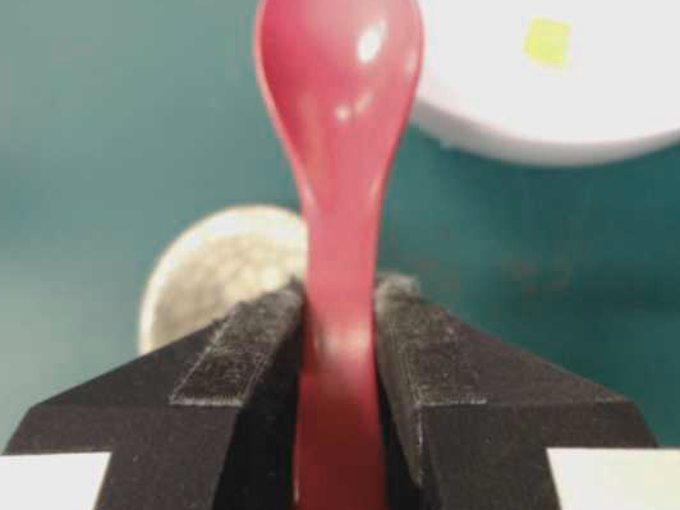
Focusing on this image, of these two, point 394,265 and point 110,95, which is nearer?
point 394,265

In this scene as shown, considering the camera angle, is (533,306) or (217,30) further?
(217,30)

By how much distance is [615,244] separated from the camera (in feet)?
0.87

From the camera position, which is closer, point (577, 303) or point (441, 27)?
point (577, 303)

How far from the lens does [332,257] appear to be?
163 millimetres

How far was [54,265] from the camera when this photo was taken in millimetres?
277

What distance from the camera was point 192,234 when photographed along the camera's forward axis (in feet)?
0.81

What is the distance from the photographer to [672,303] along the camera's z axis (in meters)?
0.25

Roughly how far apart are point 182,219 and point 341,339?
5.44 inches

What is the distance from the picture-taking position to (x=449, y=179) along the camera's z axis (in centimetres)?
28.0

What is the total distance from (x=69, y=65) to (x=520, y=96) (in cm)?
16.7

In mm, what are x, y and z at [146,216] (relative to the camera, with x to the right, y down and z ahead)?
(-66, -13, 283)

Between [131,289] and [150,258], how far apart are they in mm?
12

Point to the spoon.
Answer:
(339, 69)

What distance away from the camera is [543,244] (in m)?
0.27

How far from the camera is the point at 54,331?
0.27 metres

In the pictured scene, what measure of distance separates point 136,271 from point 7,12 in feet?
0.43

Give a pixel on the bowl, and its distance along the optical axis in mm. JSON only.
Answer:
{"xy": [639, 96], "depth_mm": 269}

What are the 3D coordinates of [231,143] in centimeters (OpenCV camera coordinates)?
(-3.8, -3.9, 29.4)

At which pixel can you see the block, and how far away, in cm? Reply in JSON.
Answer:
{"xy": [546, 41], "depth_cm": 27.5}
